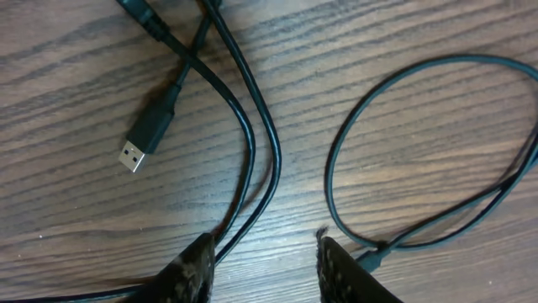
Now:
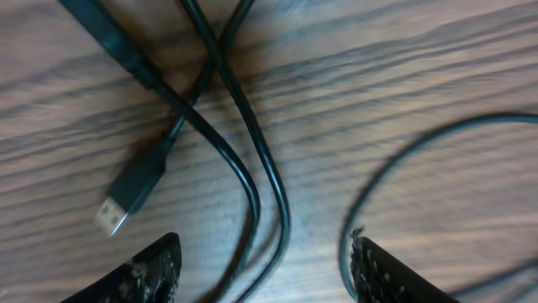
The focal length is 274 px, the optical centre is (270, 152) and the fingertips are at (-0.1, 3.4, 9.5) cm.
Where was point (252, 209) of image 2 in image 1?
[249, 149]
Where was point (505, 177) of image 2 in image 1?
[457, 112]
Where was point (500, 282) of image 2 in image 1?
[463, 207]
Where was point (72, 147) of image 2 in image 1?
[96, 100]
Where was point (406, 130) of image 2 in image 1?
[372, 74]
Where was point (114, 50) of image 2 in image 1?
[130, 4]
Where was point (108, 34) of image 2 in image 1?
out of view
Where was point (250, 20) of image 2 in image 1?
out of view
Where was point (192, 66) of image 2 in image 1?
[191, 23]
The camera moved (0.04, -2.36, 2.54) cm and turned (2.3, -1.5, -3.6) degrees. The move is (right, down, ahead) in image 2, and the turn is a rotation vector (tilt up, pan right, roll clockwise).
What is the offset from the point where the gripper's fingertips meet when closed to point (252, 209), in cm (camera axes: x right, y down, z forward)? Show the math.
Same point in image 1: (249, 149)
Lens distortion: small
With the camera's turn undone = (249, 149) rotated by (-2.3, 1.5, 3.6) degrees = (256, 159)
Parallax in y = 159 - 209 = -50 px
Pixels from centre = 159 - 152 = 7 px
Depth = (focal length * move down - pixels from centre * move ahead) / parallax = (274 * (-2.36) - 7 * 2.54) / (-50) = (-646.64 - 17.78) / (-50) = -664.42 / (-50) = 13.3 cm
Right of the camera = (x - centre x) * depth / focal length = (252 - 270) * 13.3 / 274 = -0.9 cm
Down from the camera = (y - centre y) * depth / focal length = (209 - 152) * 13.3 / 274 = 2.8 cm
Offset = (right, down, depth) - fingertips = (-0.9, 2.8, 13.3) - (-0.1, 3.4, 9.5) = (-0.8, -0.6, 3.8) cm
Between the fingers? no
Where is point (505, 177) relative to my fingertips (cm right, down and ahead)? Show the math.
Same point in image 1: (457, 112)
Lens distortion: small
With the camera's turn undone = (457, 112) rotated by (-2.3, 1.5, 3.6) degrees = (469, 135)
Parallax in y = 135 - 177 = -42 px
Pixels from centre = 135 - 152 = -17 px
Depth = (focal length * move down - pixels from centre * move ahead) / parallax = (274 * (-2.36) - (-17) * 2.54) / (-42) = (-646.64 - (-43.18)) / (-42) = -603.46 / (-42) = 14.4 cm
Right of the camera: about 12.6 cm
Down from the camera: about 1.3 cm
Offset = (right, down, depth) - fingertips = (12.6, 1.3, 14.4) - (-0.1, 3.4, 9.5) = (12.7, -2.1, 4.9) cm
Between the fingers? no
